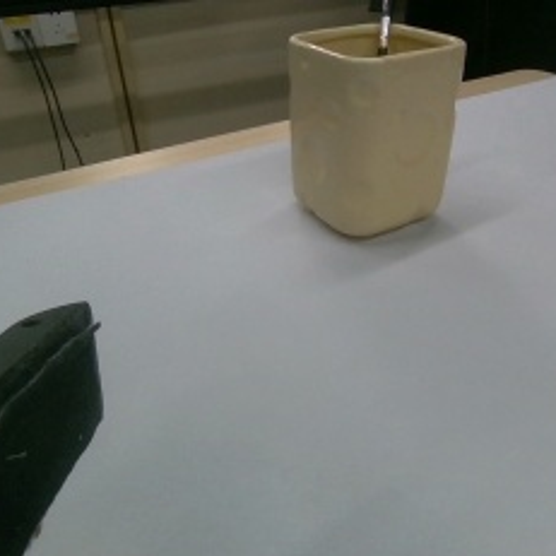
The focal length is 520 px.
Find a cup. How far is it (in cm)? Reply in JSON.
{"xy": [371, 102], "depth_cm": 26.9}
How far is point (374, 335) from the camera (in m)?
0.26
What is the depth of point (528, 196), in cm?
36.9
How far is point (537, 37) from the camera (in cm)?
126.0
